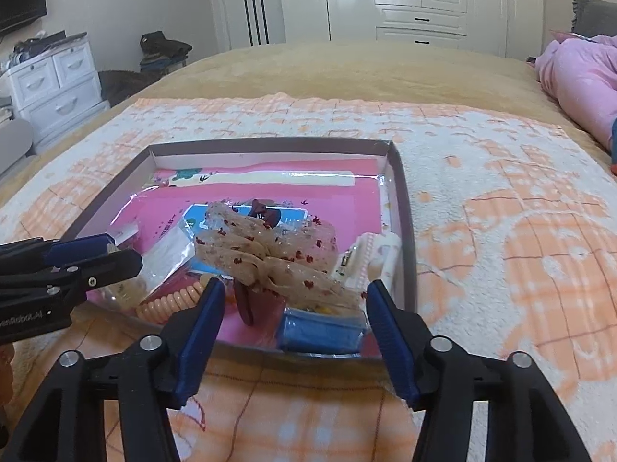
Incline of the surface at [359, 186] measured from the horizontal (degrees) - 3°
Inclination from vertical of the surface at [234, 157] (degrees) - 14°
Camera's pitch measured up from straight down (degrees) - 48°
